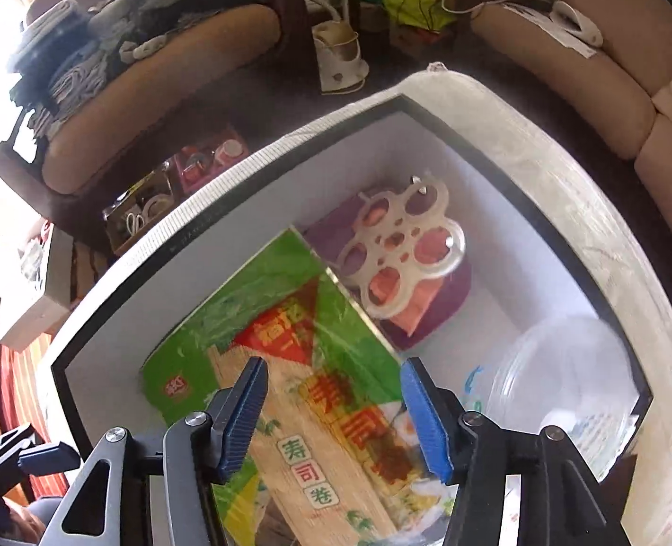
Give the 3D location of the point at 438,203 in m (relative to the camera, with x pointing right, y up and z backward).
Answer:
(0.071, 0.048, -0.190)

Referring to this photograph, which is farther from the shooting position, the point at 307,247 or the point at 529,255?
the point at 307,247

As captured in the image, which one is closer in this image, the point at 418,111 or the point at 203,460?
the point at 203,460

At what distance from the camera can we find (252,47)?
20.91 inches

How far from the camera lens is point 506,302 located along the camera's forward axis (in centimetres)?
21.1

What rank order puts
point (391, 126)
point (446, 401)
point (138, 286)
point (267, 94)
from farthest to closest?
point (267, 94) > point (391, 126) > point (138, 286) > point (446, 401)

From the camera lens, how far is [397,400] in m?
0.174

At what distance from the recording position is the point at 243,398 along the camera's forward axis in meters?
0.087

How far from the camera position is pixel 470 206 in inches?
7.06

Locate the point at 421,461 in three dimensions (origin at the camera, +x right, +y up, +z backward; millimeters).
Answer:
(58, -125, -161)

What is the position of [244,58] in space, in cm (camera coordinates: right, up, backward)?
(-21.8, 52.3, -54.4)

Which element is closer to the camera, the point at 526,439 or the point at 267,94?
the point at 526,439

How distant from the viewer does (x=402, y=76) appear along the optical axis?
891 mm

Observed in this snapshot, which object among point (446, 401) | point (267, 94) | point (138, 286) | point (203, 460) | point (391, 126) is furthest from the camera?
point (267, 94)

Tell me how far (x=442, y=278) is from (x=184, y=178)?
74.4 centimetres

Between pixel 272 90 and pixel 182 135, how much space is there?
0.897 feet

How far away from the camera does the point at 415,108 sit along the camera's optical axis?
170 mm

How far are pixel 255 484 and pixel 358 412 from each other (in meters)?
0.109

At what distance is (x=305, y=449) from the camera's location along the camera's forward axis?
176 millimetres

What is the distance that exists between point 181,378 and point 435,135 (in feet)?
0.884

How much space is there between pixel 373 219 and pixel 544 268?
0.134 metres

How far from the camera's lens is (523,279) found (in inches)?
6.76

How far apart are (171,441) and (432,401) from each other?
78 mm
